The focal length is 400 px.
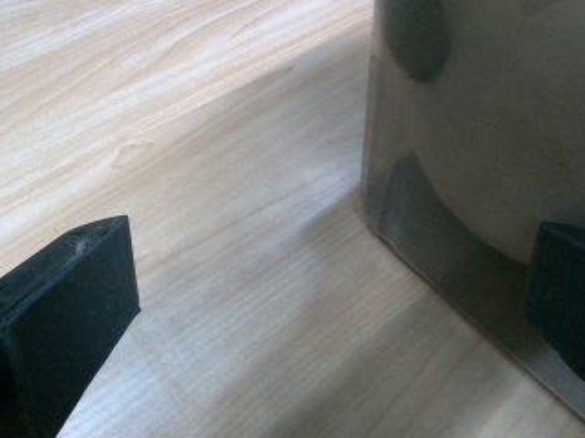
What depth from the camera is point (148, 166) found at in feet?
0.617

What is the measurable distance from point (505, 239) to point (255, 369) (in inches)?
3.58

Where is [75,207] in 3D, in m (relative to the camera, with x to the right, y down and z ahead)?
(-0.096, -0.005, 0.176)

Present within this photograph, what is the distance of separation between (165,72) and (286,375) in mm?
179

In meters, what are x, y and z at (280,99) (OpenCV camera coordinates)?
(-0.006, -0.065, 0.214)

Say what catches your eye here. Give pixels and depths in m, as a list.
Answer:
- container wall (525, 117): 0.092 m

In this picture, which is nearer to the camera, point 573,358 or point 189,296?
point 573,358

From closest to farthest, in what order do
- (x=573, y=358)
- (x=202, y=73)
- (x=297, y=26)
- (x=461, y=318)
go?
(x=573, y=358)
(x=461, y=318)
(x=202, y=73)
(x=297, y=26)

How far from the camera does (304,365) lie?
139 millimetres

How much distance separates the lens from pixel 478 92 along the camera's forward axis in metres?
0.083

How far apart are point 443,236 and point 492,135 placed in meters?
0.055

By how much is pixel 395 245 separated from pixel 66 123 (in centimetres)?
17.5

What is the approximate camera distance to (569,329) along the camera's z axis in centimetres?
7.9

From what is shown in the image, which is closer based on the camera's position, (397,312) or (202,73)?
(397,312)

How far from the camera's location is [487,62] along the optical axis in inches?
3.35

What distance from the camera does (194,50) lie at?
0.780 ft

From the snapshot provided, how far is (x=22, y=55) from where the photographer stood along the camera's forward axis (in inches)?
9.24

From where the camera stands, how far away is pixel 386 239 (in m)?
0.164
